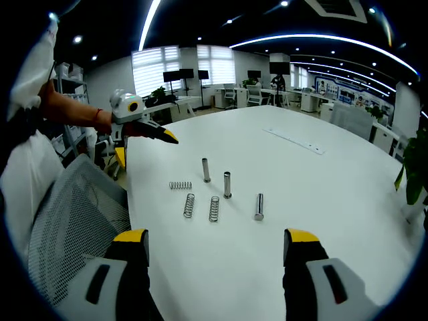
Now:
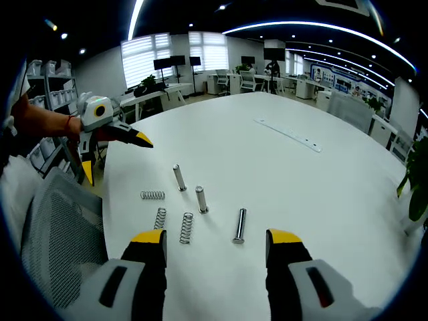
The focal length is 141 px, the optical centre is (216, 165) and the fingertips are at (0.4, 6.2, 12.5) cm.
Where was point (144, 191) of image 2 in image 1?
[172, 182]
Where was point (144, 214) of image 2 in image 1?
[173, 200]
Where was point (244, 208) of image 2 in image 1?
[261, 193]
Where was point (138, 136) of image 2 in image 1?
[165, 132]
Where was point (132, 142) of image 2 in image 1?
[159, 137]
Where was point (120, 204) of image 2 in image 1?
[147, 193]
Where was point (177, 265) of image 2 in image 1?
[207, 239]
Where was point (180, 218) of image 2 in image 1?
[207, 202]
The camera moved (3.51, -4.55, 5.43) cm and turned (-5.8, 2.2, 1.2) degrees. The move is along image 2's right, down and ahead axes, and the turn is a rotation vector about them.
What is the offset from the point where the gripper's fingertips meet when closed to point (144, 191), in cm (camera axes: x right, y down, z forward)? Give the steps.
Match in image 1: (172, 182)
Lens distortion: too large to triangulate
Depth by eye ≈ 27.1 cm
Right of the camera ≈ -15.5 cm
Down from the camera ≈ 5.5 cm
From the fingertips = (right, down, depth) - fingertips = (-15.5, 5.5, 27.1) - (0.4, 6.2, 12.5) = (-15.9, -0.7, 14.6) cm
Would closing now pinch that exact spot? no
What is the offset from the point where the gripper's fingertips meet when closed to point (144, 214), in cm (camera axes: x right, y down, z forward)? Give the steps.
Match in image 1: (173, 200)
Lens distortion: too large to triangulate
Depth by eye ≈ 23.4 cm
Right of the camera ≈ -13.7 cm
Down from the camera ≈ 9.3 cm
From the fingertips = (right, down, depth) - fingertips = (-13.7, 9.3, 23.4) - (0.4, 6.2, 12.5) = (-14.1, 3.1, 10.9) cm
Would closing now pinch that exact spot? no
